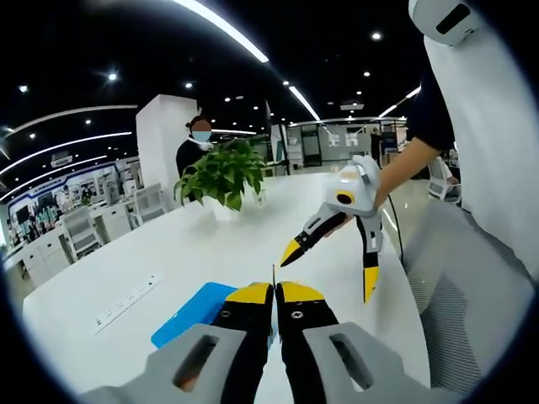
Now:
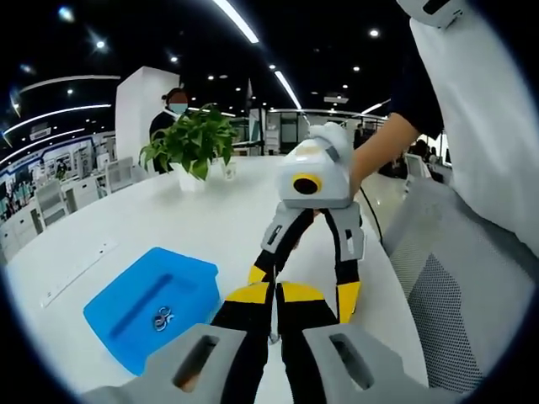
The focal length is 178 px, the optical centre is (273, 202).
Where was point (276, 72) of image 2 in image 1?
[290, 88]
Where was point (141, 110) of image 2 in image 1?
[162, 136]
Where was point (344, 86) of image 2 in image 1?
[358, 92]
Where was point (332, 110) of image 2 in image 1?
[350, 118]
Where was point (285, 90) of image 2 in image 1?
[301, 104]
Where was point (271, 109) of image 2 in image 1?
[291, 124]
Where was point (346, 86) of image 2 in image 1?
[360, 92]
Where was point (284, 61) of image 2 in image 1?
[296, 75]
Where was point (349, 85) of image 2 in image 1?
[362, 91]
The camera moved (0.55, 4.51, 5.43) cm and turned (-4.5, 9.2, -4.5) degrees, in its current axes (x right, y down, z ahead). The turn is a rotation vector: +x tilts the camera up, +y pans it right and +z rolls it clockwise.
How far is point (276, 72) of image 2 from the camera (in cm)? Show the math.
In image 1: (290, 88)
Lens distortion: too large to triangulate
Depth ≈ 349.3 cm
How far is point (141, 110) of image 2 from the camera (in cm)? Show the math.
In image 1: (162, 136)
Lens distortion: too large to triangulate
Depth ≈ 211.6 cm
